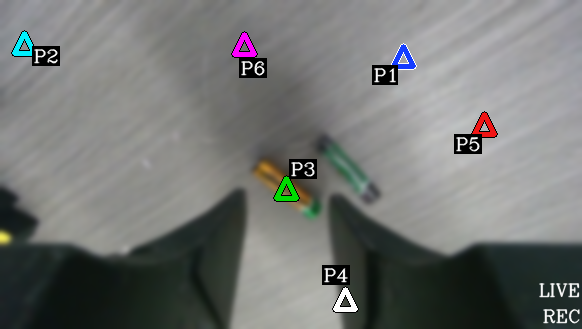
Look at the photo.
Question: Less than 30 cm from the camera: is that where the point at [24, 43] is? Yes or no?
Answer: Yes

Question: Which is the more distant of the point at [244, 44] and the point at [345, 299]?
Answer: The point at [244, 44]

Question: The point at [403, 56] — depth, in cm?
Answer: Around 14.1 cm

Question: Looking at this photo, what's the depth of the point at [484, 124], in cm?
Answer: Around 14.8 cm

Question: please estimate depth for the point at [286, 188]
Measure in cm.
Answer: Around 16.0 cm

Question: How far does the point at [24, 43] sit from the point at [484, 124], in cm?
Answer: Around 23.9 cm

